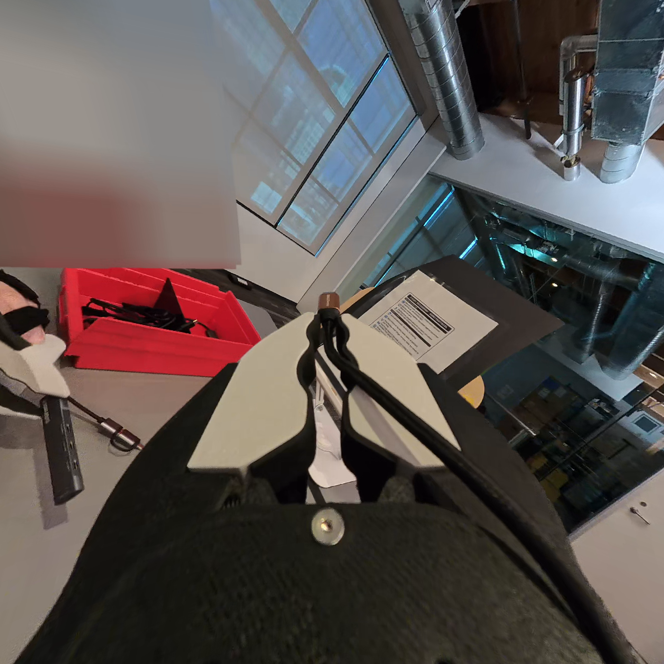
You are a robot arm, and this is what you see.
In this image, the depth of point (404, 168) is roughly 3.47 metres.
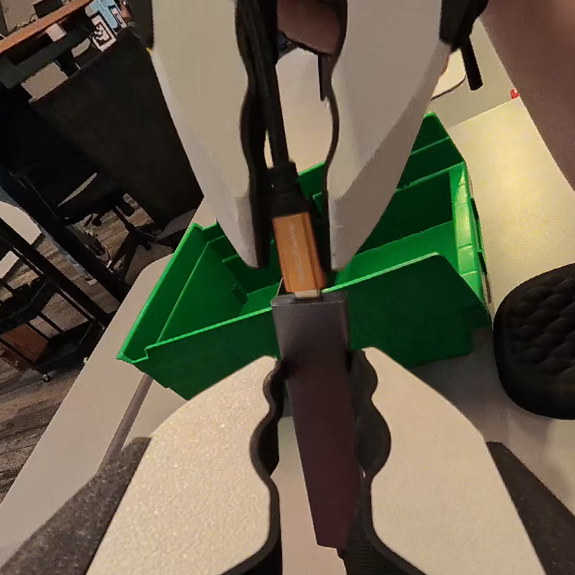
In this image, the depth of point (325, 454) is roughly 0.14 metres.
